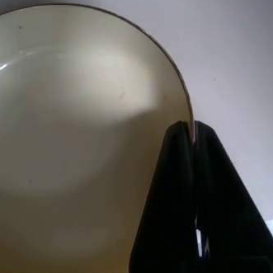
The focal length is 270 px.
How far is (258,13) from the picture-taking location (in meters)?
0.130

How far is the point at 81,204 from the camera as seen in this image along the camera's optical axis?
14.7cm

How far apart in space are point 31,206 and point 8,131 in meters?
0.042

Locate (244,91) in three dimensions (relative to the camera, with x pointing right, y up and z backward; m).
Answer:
(0.054, 0.022, -0.130)

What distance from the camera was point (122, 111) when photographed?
0.148m

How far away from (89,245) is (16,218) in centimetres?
4.0

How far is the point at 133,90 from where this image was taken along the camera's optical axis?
144 millimetres

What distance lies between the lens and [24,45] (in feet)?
0.493

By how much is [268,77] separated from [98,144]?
0.315 ft

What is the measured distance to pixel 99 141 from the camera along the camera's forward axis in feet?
0.494

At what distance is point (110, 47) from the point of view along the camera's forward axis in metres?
0.143

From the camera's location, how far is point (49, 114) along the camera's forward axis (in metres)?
0.154

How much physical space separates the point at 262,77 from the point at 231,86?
1.7cm

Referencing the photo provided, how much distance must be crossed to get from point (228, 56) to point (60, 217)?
11.9 centimetres

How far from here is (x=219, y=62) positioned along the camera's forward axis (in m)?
0.130

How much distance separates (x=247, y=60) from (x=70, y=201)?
11.7 centimetres

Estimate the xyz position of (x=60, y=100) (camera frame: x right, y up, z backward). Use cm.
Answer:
(-4.0, 2.0, -15.3)

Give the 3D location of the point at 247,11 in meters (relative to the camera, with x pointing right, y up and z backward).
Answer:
(0.057, 0.063, -0.131)
